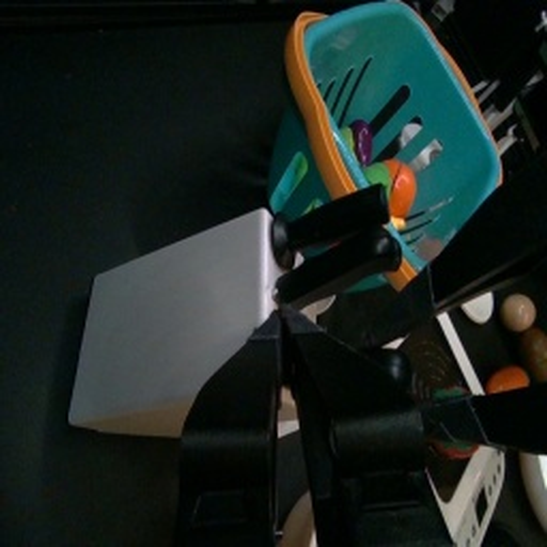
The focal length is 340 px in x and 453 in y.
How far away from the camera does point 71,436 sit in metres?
0.230

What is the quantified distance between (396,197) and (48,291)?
0.391 metres

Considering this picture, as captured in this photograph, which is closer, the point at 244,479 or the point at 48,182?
the point at 244,479

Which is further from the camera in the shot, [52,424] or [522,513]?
[522,513]

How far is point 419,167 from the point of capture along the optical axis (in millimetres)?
488

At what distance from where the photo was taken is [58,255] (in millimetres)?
261

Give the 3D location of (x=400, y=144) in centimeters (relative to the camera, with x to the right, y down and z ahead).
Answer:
(19.1, -14.9, 50.4)

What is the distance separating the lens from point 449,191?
1.484 ft

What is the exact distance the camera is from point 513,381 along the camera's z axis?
17.98 inches

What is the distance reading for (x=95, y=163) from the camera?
11.75 inches

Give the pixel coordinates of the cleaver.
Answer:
(342, 266)

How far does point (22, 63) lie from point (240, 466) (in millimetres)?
355

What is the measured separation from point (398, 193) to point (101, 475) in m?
0.400

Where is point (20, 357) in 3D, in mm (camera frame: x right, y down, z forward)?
(-176, 43, 229)

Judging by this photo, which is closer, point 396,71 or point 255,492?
point 255,492

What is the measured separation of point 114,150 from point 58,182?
0.054 m

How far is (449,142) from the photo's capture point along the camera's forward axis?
458 millimetres

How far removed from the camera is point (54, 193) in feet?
0.896
